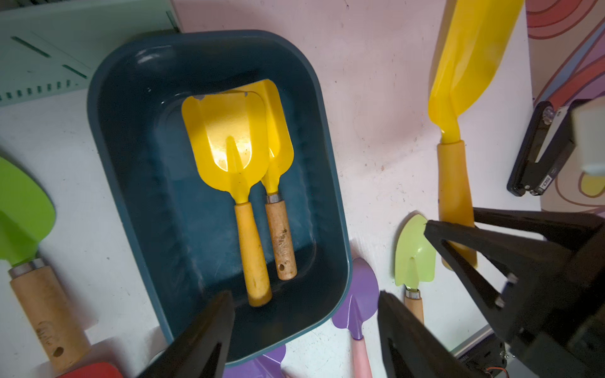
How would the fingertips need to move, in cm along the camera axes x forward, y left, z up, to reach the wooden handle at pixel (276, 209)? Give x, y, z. 12.2, 2.8, 2.8
